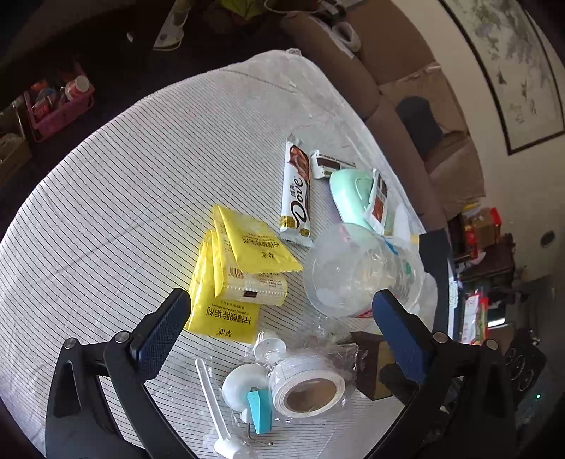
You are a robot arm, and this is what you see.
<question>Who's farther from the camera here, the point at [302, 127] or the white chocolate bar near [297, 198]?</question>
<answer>The point at [302, 127].</answer>
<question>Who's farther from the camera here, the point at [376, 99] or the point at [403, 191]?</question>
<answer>The point at [376, 99].</answer>
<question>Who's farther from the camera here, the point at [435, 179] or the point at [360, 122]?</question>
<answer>The point at [435, 179].</answer>
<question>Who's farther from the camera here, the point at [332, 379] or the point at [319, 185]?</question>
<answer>The point at [319, 185].</answer>
